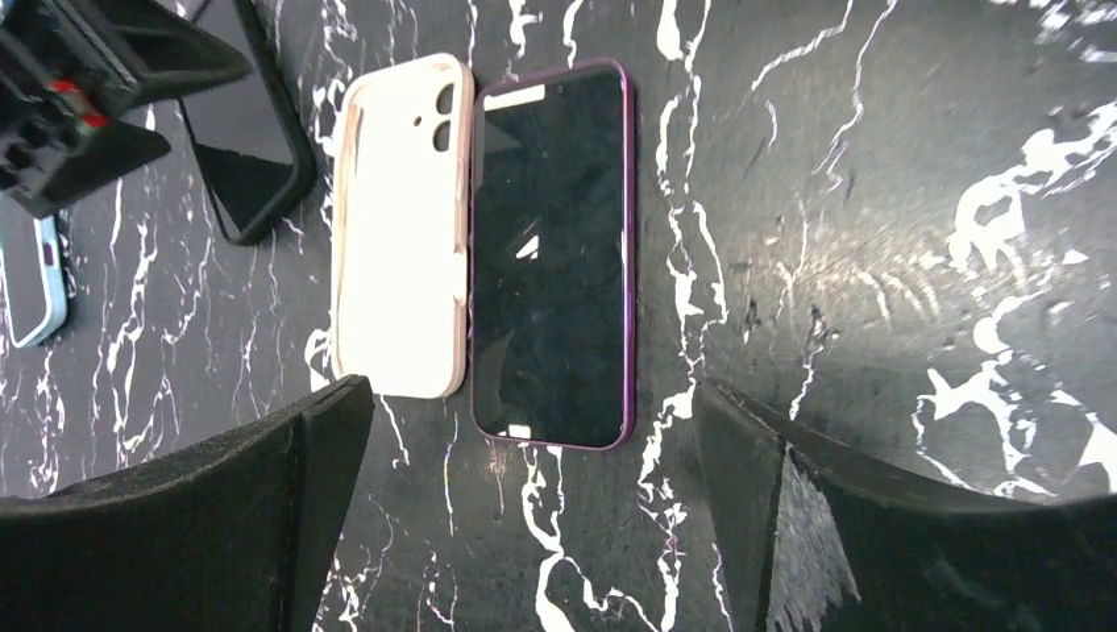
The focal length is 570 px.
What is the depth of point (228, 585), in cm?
8.5
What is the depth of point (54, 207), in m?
0.295
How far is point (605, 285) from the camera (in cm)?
21.5
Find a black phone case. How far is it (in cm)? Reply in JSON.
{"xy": [297, 187], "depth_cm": 30.1}
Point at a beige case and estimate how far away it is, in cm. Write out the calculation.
Pixel: (401, 181)
Opposite edges: (395, 394), (406, 64)
Size in the image = sqrt((406 - 395)^2 + (394 - 64)^2) = 330 px
True size: about 15.5 cm
Distance from the camera = focal length * true size / size in the image = 570 * 15.5 / 330 = 26.8 cm
